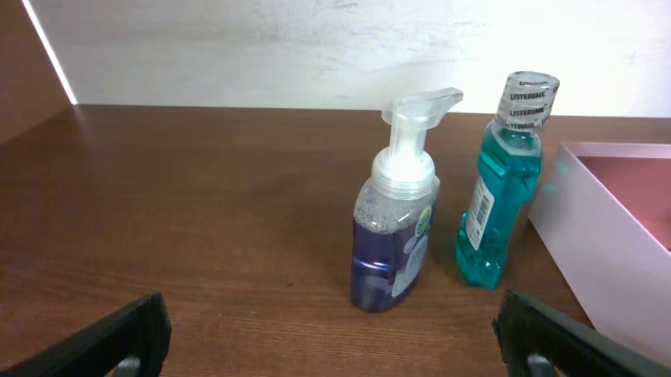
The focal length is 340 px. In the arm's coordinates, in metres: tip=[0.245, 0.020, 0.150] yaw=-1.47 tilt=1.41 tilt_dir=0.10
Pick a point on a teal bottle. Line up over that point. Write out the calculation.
Teal bottle: at (511, 151)
Spot straight below the gripper: below the picture
Gap right in the picture ~ 0.120 m
Gap up in the picture ~ 0.146 m
Picture right, in the arm's axes = (cos(yaw), sin(yaw)) = (cos(-1.47), sin(-1.47)) = (0.101, -0.995)
Picture up, in the arm's axes = (-sin(yaw), cos(yaw)) = (0.995, 0.101)
Move = gap right * picture right + gap up * picture up = 0.120 * (0.101, -0.995) + 0.146 * (0.995, 0.101) = (0.157, -0.105) m
Goal = tip + move = (0.245, 0.020) + (0.157, -0.105) = (0.402, -0.085) m
Length of the move = sqrt(0.157**2 + (-0.105)**2) = 0.189 m
Lined up already (within 0.02 m)? 0.189 >= 0.02, so no
